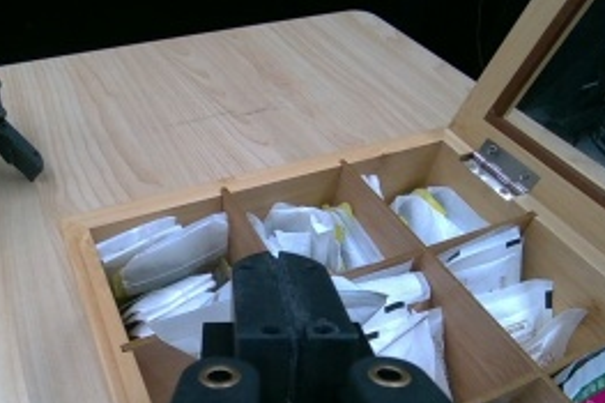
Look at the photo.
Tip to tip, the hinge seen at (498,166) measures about 37 millimeters.
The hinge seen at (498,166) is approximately 20 millimeters in width.
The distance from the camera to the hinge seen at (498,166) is 273 millimeters.
